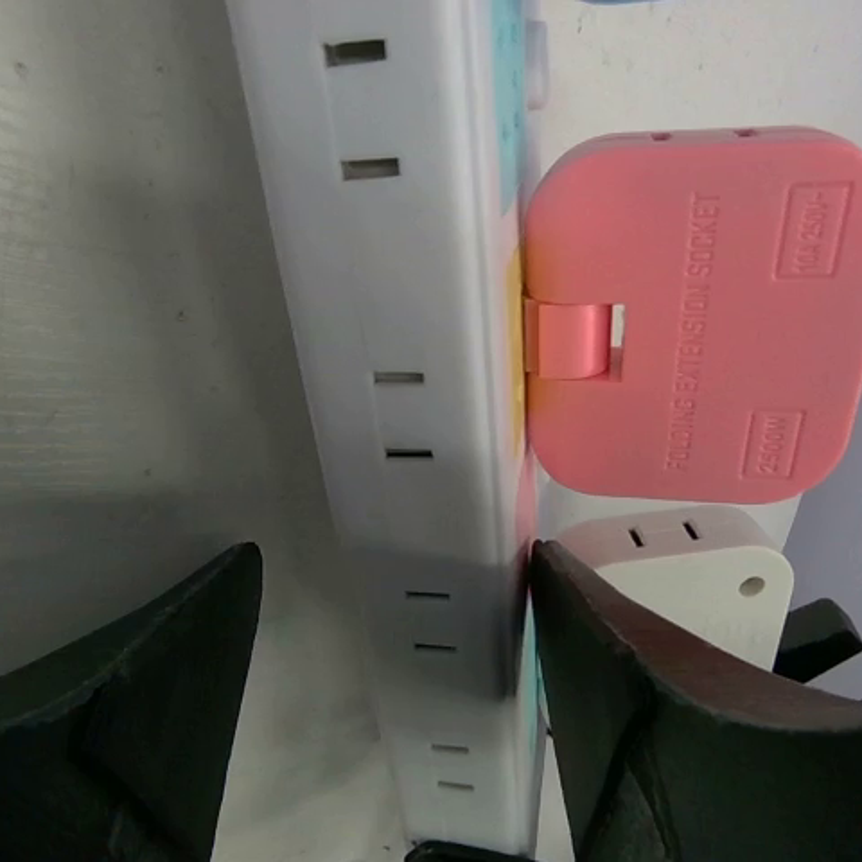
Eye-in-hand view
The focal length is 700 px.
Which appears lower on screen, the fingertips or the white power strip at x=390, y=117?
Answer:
the fingertips
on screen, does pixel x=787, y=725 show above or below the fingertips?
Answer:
below
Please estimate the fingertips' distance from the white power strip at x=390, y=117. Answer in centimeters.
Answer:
9.1
